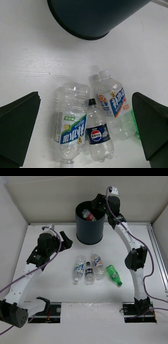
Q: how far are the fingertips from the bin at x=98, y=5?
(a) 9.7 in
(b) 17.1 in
(a) 9.7 in
